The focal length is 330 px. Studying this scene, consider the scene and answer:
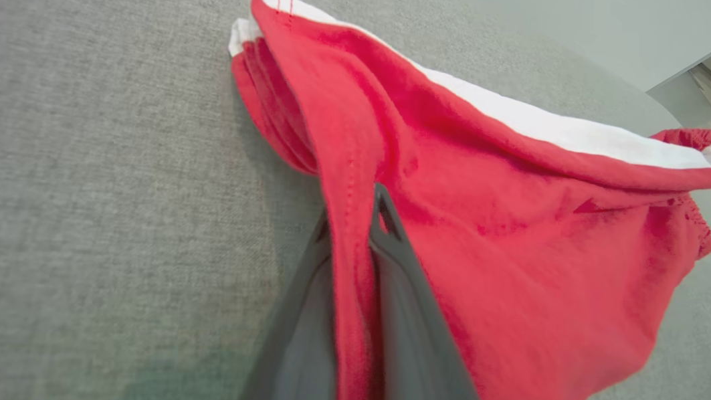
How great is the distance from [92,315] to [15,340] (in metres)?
0.017

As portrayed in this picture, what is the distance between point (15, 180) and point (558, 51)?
1.477 ft

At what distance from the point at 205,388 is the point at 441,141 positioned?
0.136 m

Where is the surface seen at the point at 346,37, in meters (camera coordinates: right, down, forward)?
(-0.004, -0.072, 0.139)

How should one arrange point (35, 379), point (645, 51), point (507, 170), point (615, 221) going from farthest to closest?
point (645, 51) > point (615, 221) > point (507, 170) > point (35, 379)

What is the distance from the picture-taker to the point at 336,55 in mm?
132

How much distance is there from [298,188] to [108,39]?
3.60 inches

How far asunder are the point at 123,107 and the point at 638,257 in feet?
0.891

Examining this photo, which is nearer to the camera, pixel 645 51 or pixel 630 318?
pixel 630 318

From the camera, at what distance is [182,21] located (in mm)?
132

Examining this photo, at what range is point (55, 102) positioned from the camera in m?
0.099

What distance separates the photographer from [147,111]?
0.111 meters

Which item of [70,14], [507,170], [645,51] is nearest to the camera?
[70,14]

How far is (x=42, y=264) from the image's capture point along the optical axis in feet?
0.280

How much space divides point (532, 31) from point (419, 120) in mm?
299

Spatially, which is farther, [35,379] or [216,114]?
[216,114]

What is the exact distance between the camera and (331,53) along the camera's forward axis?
132mm

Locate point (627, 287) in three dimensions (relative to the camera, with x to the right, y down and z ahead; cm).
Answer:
(14.9, 4.8, 18.0)

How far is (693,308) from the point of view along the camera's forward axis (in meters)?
0.249

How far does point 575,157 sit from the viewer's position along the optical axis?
18.4cm

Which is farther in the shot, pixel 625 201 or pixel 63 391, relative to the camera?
pixel 625 201

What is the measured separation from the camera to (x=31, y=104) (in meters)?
0.096

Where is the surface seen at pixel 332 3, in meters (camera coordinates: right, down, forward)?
(-0.013, -0.117, 0.185)
